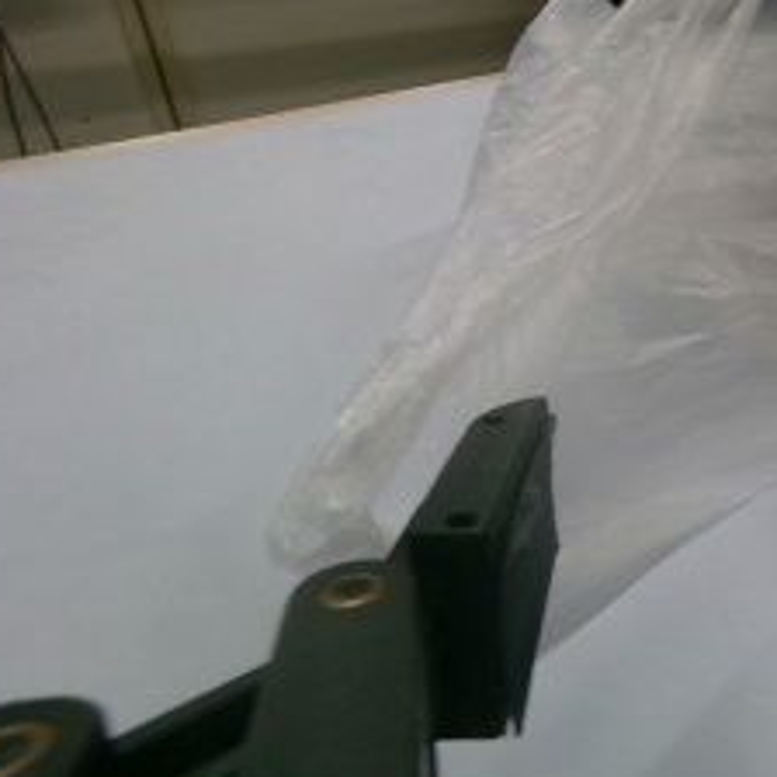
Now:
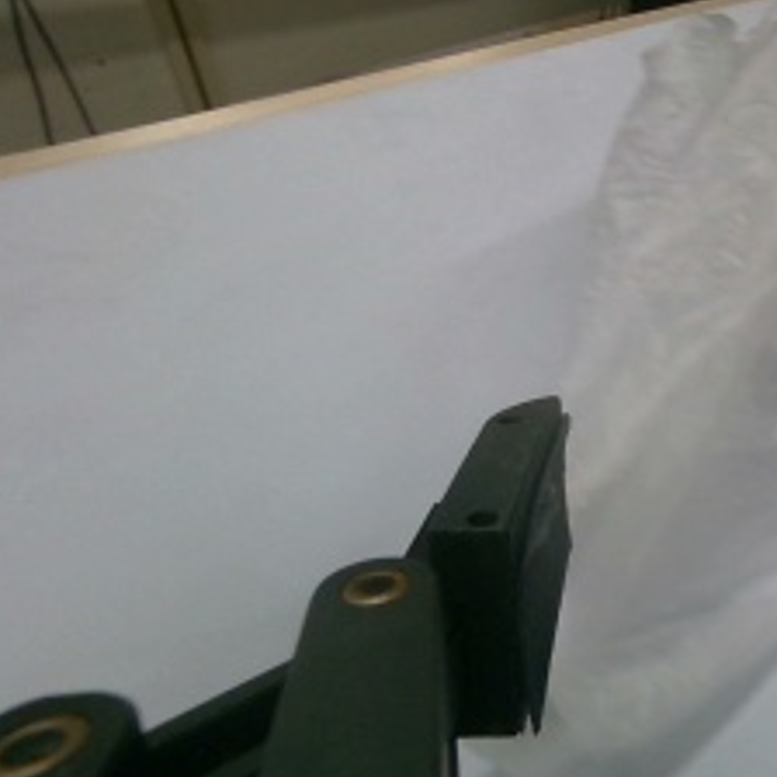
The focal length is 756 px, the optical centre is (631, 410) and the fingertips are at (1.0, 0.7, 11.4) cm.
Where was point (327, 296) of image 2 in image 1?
[257, 275]
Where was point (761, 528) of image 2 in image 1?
[632, 451]
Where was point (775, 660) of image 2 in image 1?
[651, 564]
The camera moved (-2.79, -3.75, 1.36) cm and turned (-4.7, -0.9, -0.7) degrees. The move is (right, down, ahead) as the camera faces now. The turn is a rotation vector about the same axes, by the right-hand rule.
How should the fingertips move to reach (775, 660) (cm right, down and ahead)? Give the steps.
Match in image 1: (651, 564)
Lens distortion: small
Corrected for the turn = (651, 564) rotated by (4.7, 0.9, 0.7) degrees = (661, 501)
Shift in y = 501 - 660 = -159 px
Pixels from centre = 501 - 410 = 91 px
Depth = (focal length × move down - pixels from centre × move ahead) / shift = (756 × (-3.75) - 91 × 1.36) / (-159) = (-2835 - 123.76) / (-159) = -2958.76 / (-159) = 18.6 cm
Right of the camera = (x - centre x) × depth / focal length = (775 - 631) × 18.6 / 756 = 3.5 cm
Down from the camera = (y - centre y) × depth / focal length = (660 - 410) × 18.6 / 756 = 6.2 cm
From the fingertips = (right, down, depth) - fingertips = (3.5, 6.2, 18.6) - (1.0, 0.7, 11.4) = (2.5, 5.5, 7.2) cm
If I closed now, would that point be between the fingertips? no
